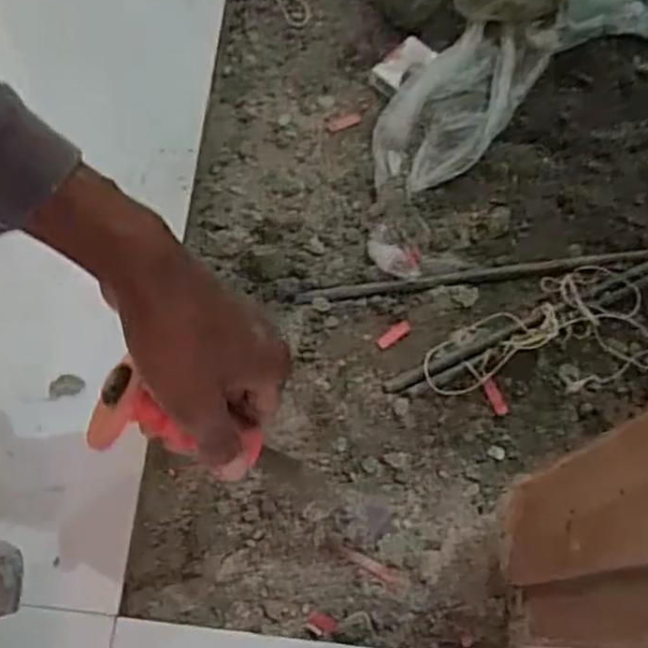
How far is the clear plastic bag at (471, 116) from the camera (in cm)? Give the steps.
Edges: (516, 26), (381, 194)
Actual span ≈ 18.5 cm
Apparent span = √((516 − 381)² + (194 − 26)²) = 216 px
Focal length ≈ 720 px
Depth = focal length × actual span ÷ apparent span = 720 × 18.5 ÷ 216 = 61.7 cm
